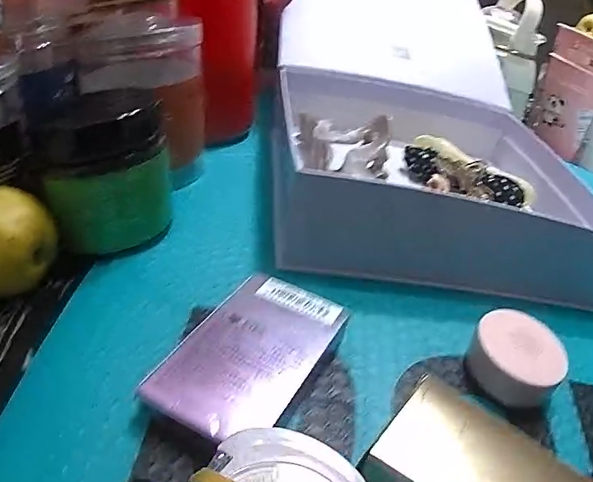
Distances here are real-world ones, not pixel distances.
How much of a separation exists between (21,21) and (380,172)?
267 mm

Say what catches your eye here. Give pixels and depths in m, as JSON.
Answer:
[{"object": "purple carton", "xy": [241, 366], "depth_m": 0.184}]

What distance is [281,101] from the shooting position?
0.361 meters

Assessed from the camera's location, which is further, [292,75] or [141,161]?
[292,75]

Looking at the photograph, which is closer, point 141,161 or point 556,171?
point 141,161

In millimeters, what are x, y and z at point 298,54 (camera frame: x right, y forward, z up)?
(4, 428, 170)

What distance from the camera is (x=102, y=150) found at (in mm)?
229

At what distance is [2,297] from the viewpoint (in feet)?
0.711

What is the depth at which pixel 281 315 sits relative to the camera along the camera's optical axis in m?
0.212

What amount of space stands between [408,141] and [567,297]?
8.88 inches

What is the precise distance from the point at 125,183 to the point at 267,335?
0.359ft

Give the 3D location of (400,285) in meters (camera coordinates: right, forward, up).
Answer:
(0.058, 0.273, -0.023)

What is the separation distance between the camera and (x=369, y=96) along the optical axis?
1.430 ft

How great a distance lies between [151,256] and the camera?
0.263m

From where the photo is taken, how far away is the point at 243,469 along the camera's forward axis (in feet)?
0.354

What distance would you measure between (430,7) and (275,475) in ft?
1.722

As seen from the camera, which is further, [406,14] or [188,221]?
[406,14]

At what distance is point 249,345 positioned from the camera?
7.64 inches
